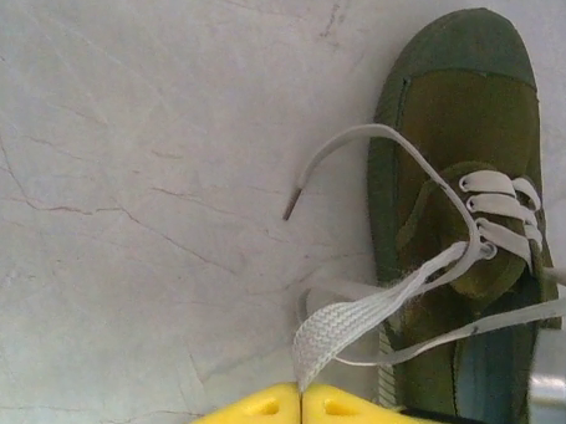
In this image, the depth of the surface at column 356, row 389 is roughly 0.255 meters.
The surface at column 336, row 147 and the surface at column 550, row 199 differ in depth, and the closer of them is the surface at column 336, row 147.
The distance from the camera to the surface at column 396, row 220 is 0.231 meters.
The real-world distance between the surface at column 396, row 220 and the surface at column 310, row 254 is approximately 0.047 meters.
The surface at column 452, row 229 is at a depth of 0.229 meters.
